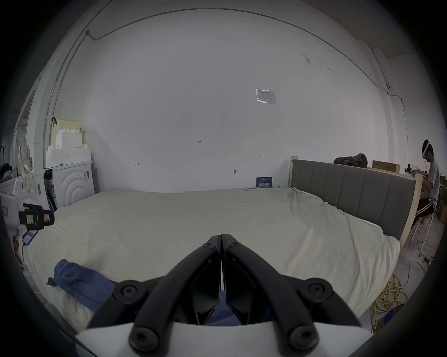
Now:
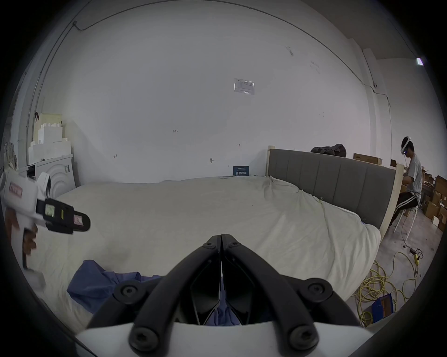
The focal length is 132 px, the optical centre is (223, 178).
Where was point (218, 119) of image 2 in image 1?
[241, 129]
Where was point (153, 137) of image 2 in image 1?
[176, 148]
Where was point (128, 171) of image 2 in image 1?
[150, 180]
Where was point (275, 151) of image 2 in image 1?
[298, 162]
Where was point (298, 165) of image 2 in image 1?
[322, 176]
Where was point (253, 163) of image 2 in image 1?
[276, 174]
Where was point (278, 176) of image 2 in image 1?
[302, 188]
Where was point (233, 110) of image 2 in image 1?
[255, 121]
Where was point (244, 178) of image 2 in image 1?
[267, 189]
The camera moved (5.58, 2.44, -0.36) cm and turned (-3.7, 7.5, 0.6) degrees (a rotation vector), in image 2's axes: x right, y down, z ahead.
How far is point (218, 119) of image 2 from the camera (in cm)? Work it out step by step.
In image 1: (241, 129)
Lens distortion: too large to triangulate
Estimated depth: about 116.9 cm
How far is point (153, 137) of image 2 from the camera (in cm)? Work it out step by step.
In image 1: (176, 148)
Lens distortion: too large to triangulate
Estimated depth: about 107.0 cm
